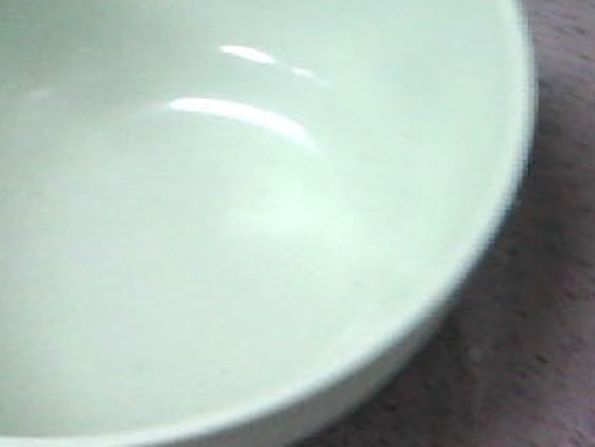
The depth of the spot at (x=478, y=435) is 11.5 inches.
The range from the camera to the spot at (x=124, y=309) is 12.0 inches.
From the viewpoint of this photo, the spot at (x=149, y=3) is 13.2 inches away.
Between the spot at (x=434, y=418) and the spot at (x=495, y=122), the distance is 3.8 inches.
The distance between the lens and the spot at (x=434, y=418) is 11.6 inches.
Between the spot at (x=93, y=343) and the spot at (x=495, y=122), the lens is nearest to the spot at (x=495, y=122).
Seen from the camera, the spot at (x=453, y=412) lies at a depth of 11.6 inches.
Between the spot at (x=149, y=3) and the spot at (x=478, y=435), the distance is 6.6 inches.
